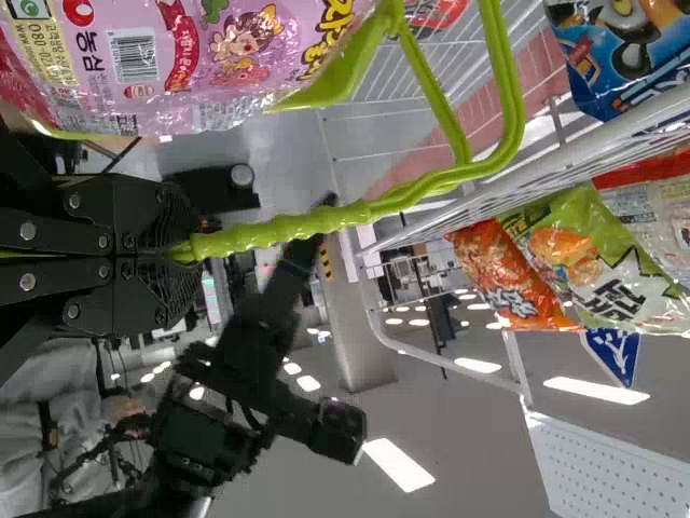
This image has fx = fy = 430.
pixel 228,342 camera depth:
332 millimeters
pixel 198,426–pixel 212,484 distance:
52 millimeters
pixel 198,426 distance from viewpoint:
333 millimeters
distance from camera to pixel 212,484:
341 millimeters
